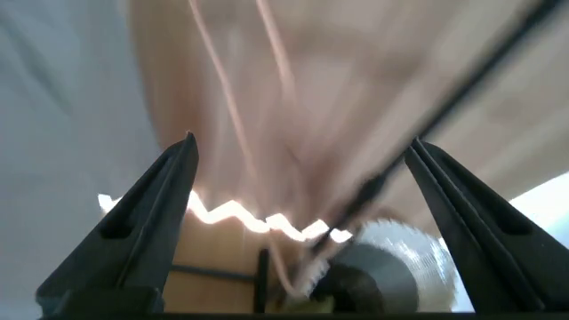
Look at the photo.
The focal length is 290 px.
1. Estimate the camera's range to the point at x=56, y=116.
27.9 in
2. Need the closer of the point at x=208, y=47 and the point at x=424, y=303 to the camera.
The point at x=208, y=47
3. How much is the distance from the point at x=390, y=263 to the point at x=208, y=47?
32.9 in
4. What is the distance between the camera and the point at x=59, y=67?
23.6 in
